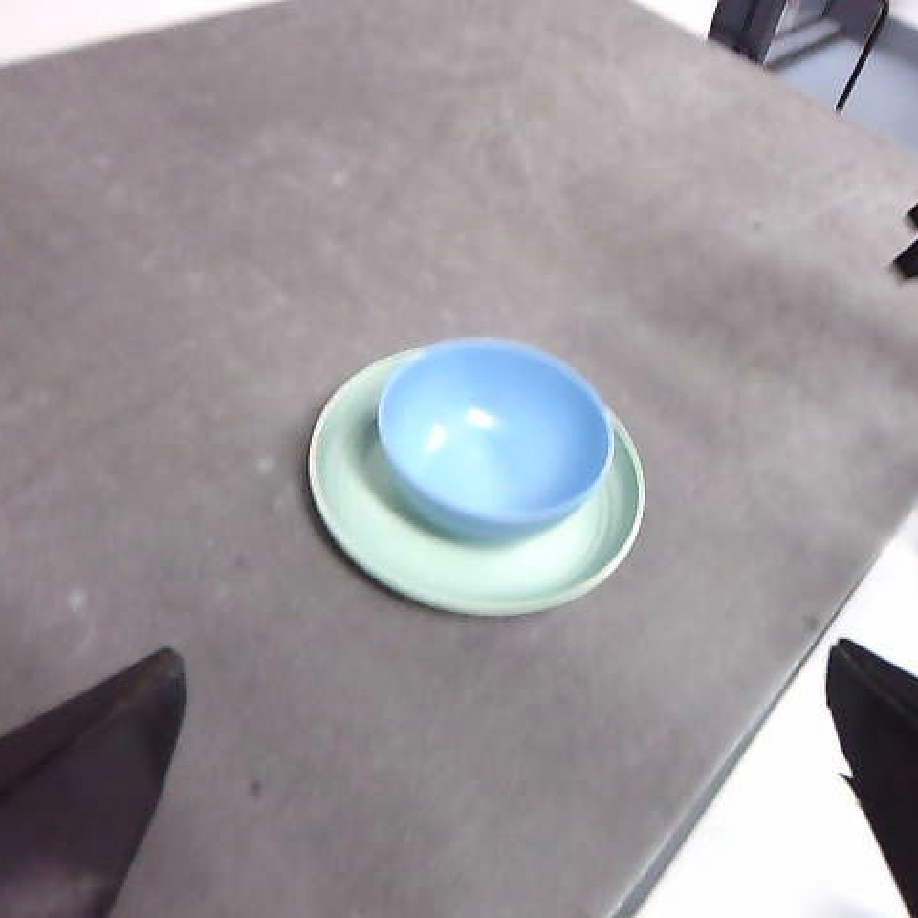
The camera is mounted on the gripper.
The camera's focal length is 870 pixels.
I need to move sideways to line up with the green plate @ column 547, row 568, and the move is 2.0 cm to the right.
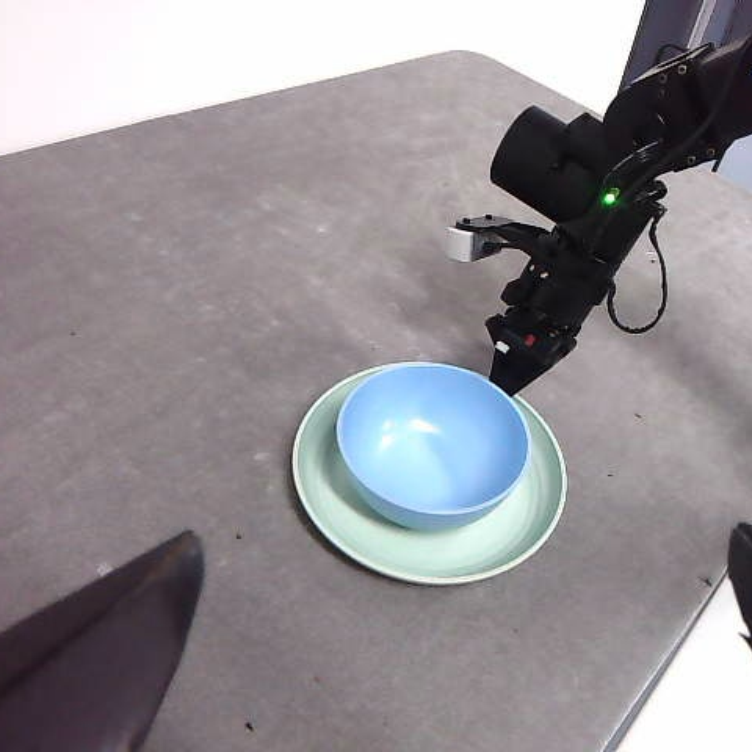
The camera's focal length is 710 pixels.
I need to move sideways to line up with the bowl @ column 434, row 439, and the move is 2.8 cm to the left.
